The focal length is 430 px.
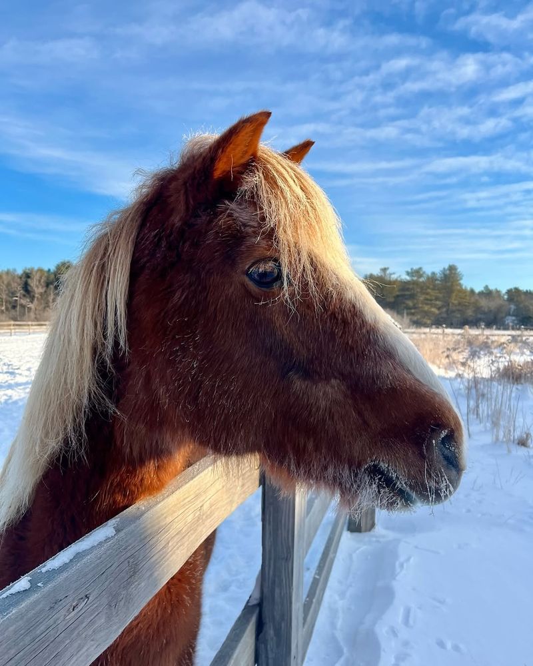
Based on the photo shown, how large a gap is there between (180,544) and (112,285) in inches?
35.9

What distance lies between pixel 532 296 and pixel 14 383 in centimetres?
4471

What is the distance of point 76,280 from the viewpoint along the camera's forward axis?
62.0 inches

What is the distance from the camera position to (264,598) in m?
2.48

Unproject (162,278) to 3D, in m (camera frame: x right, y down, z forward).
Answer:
(-0.36, -0.19, 1.50)

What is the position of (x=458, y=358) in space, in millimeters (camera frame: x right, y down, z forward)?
(5995, 800, 13438)

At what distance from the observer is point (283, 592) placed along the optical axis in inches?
95.7

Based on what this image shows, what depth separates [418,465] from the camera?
129 cm

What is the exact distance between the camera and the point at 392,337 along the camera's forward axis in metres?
1.42

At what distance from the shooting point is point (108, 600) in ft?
3.25

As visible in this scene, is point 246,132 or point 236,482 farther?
point 236,482

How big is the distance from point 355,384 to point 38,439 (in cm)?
110

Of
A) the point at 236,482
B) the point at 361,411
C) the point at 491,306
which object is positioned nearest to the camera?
the point at 361,411

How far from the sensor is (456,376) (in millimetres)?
10594

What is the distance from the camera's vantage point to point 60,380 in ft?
4.97

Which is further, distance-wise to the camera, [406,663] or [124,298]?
[406,663]

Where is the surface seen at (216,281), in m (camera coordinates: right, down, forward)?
(-0.17, -0.17, 1.44)

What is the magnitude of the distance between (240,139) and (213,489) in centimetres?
135

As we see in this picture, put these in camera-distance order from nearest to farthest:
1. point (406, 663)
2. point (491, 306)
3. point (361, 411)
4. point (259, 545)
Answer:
point (361, 411) → point (406, 663) → point (259, 545) → point (491, 306)

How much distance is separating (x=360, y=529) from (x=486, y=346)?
7.56 meters

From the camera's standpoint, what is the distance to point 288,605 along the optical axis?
2.43 meters

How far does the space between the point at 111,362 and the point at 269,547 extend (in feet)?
5.05

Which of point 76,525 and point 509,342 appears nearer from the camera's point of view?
point 76,525
